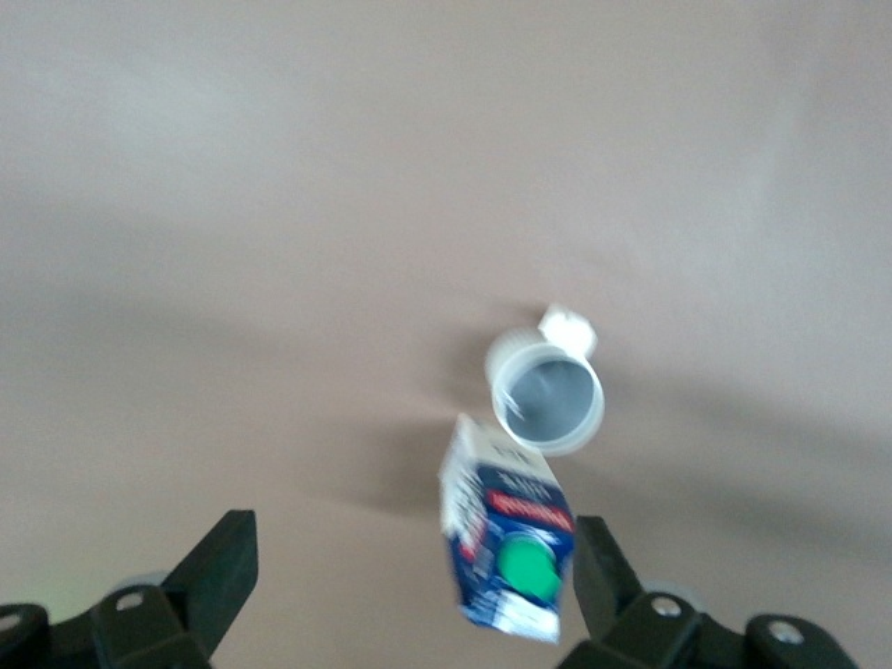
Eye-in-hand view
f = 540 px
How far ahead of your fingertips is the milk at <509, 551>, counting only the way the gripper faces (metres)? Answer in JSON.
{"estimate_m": 0.147}

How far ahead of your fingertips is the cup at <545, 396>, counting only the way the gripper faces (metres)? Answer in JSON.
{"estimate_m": 0.350}

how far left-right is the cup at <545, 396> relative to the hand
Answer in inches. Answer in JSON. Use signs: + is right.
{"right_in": 3.9}

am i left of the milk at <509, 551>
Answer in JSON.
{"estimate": true}

